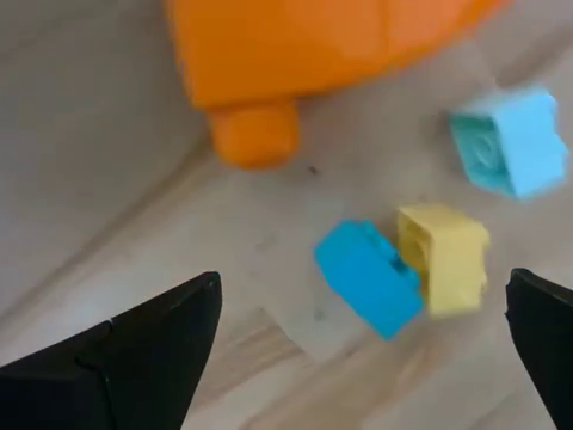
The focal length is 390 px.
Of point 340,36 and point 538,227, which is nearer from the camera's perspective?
point 340,36

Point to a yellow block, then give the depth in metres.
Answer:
(443, 258), 0.125 metres

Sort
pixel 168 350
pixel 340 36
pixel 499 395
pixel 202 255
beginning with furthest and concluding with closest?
1. pixel 499 395
2. pixel 202 255
3. pixel 340 36
4. pixel 168 350

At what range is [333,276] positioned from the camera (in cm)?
12.5

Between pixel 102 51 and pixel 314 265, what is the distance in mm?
103

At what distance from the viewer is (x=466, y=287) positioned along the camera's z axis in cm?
12.8

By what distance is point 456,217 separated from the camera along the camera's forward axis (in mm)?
132

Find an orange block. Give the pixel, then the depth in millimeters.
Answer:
(299, 48), 102 millimeters

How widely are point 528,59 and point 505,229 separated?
2.74 inches

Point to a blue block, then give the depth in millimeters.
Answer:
(368, 277), 124 millimeters

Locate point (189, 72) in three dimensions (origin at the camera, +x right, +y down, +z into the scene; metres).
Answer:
(-0.025, -0.037, 0.102)

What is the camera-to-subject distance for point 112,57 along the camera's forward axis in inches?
5.06

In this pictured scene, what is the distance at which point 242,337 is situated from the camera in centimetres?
16.1

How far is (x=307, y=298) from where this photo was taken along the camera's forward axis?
0.159 meters

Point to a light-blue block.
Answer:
(509, 141)

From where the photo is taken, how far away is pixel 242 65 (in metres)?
0.102

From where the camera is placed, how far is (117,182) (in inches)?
5.49

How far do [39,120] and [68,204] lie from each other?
2.9cm

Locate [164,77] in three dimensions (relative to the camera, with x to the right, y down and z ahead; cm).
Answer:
(-4.0, -4.5, 13.1)

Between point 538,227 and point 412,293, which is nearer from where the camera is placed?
point 412,293

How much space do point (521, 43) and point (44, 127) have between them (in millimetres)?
170
